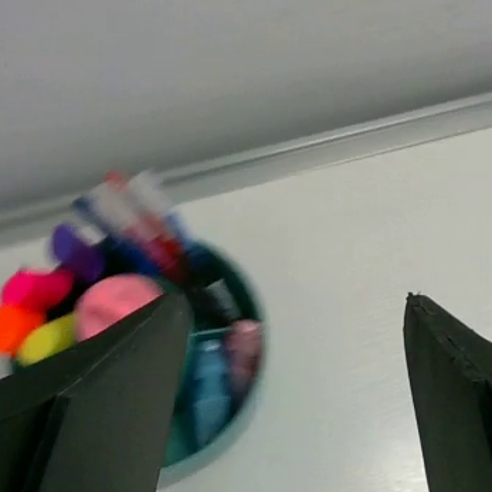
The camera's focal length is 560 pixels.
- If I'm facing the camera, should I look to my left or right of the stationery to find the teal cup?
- left
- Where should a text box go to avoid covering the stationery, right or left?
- right
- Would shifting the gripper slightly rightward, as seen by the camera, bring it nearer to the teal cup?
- no
